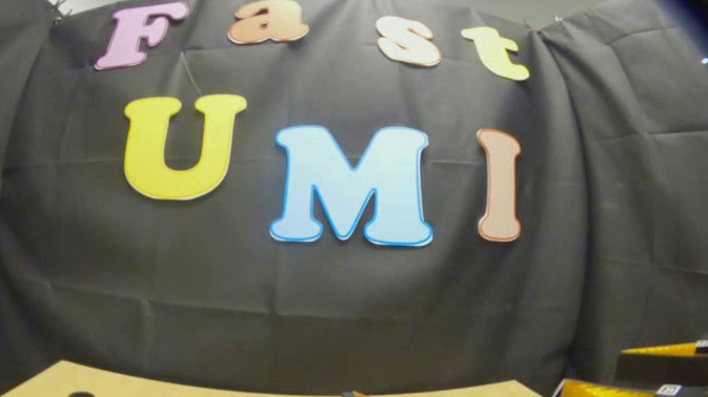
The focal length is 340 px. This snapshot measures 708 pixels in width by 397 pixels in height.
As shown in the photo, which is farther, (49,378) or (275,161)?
(275,161)

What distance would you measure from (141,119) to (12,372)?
1063 millimetres

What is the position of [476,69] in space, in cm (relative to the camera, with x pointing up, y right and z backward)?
(49.7, 43.7, -101.5)

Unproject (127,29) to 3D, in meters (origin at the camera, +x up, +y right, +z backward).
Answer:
(0.719, -0.703, -0.839)

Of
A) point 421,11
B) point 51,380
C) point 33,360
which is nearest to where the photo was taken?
point 51,380

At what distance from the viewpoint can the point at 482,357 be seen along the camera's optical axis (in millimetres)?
846

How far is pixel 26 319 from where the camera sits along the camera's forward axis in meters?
0.58

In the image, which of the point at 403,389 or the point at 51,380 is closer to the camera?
the point at 51,380

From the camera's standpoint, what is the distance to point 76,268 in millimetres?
668

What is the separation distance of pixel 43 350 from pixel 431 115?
4.621 ft

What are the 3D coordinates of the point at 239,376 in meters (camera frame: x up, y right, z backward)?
(-0.526, -0.278, -0.723)

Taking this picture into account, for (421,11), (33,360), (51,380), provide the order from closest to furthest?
(51,380)
(33,360)
(421,11)

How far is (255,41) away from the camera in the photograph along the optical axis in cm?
91.0

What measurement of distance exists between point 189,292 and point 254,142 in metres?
0.48

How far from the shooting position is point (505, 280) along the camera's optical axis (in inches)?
35.24

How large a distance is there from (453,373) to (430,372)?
80mm

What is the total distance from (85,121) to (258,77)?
0.55 metres

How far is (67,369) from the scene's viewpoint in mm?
452

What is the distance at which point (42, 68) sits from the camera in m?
0.74

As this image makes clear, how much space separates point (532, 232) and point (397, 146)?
1.678 feet

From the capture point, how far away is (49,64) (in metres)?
0.75

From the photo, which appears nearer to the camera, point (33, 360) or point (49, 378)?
point (49, 378)

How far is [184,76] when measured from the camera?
0.84 m
